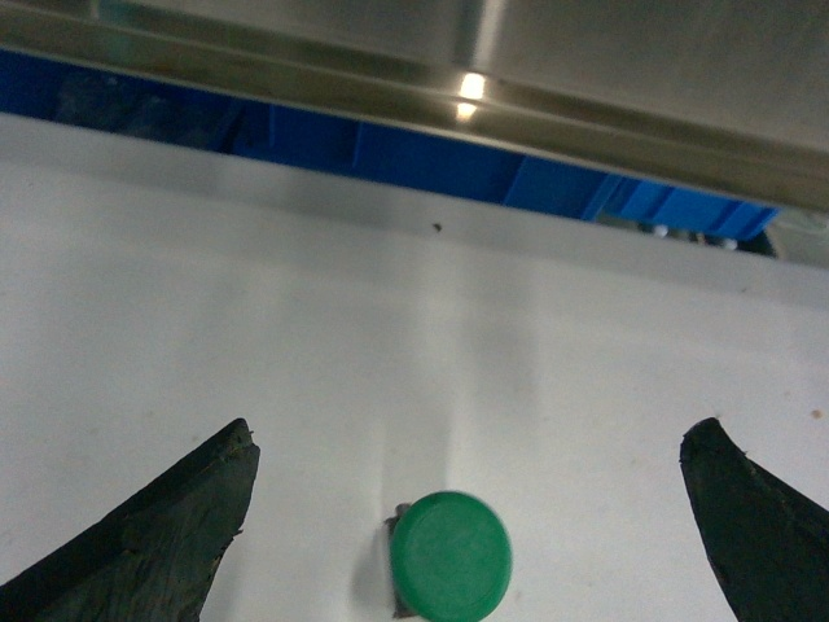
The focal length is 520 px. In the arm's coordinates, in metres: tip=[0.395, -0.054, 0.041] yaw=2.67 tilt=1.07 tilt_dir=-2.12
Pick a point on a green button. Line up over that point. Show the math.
Green button: pixel (450, 555)
Spot straight below the gripper: (421, 507)
Offset right in the picture: about 0.009 m
Offset up in the picture: about -0.013 m
Picture right, in the arm's axes = (cos(yaw), sin(yaw)) = (cos(2.67), sin(2.67)) = (-0.891, 0.454)
Picture up, in the arm's axes = (-sin(yaw), cos(yaw)) = (-0.454, -0.891)
Move = offset right * picture right + offset up * picture up = 0.009 * (-0.891, 0.454) + (-0.013) * (-0.454, -0.891) = (-0.002, 0.016) m
Target = tip + move = (0.395, -0.054) + (-0.002, 0.016) = (0.393, -0.038) m
Length of the move = sqrt((-0.002)^2 + 0.016^2) = 0.016 m
Lined up to begin with (within 0.02 m)? 0.016 < 0.02, so yes
